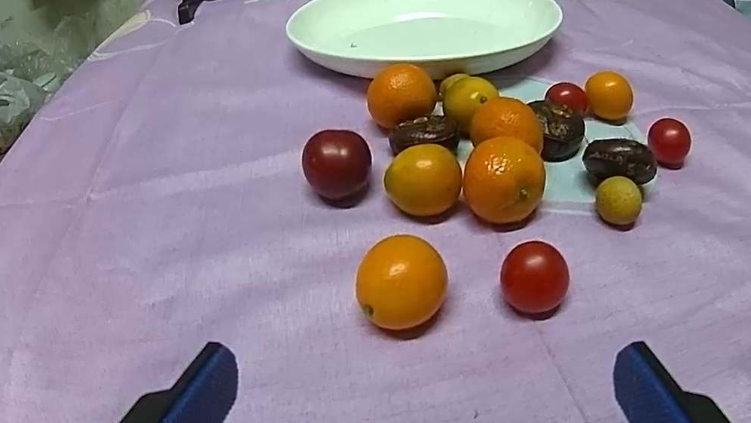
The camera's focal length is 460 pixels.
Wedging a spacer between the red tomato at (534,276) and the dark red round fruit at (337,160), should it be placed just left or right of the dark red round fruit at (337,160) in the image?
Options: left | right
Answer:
right
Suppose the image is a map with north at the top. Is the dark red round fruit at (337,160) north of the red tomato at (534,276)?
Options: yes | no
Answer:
yes
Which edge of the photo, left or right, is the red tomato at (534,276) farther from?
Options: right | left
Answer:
left
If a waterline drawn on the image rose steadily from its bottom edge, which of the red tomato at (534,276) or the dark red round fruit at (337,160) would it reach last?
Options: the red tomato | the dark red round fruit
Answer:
the dark red round fruit
